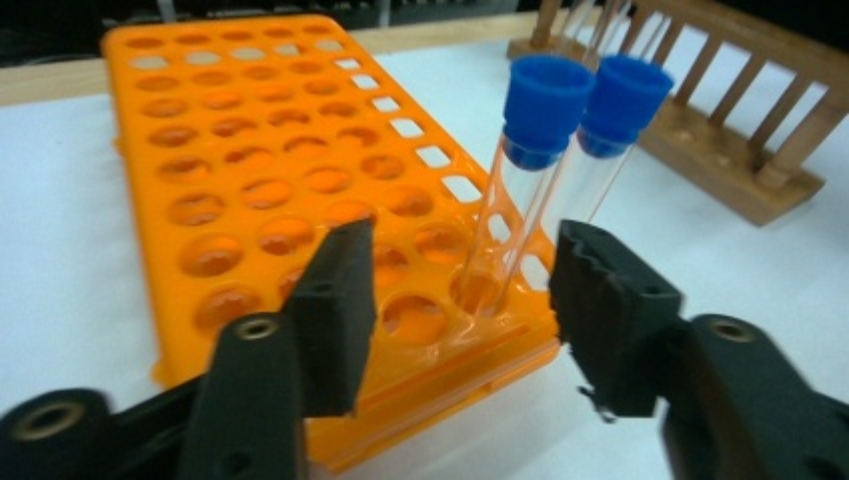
<question>What's the physical length of the blue cap at (553, 83) in cm? A rough figure will do.</question>
<answer>2 cm</answer>
<question>For this photo, is the blue cap at (553, 83) or the orange rack at (281, 145) closer to the camera?</question>
<answer>the blue cap</answer>
<question>Wider than 3 cm? I mean the blue cap at (553, 83). Return a boolean.</question>
<answer>false</answer>
